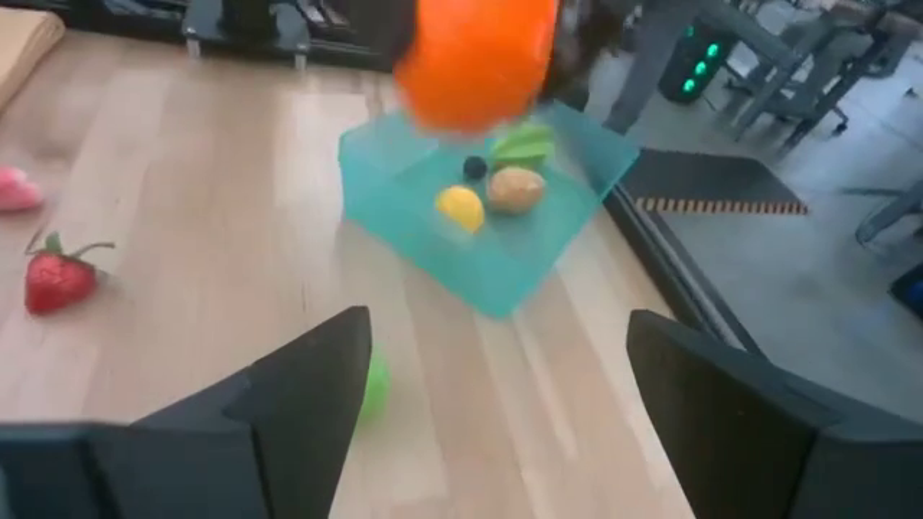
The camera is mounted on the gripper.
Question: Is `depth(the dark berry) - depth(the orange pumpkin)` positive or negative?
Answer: positive

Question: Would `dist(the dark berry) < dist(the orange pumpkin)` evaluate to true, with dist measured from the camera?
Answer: no

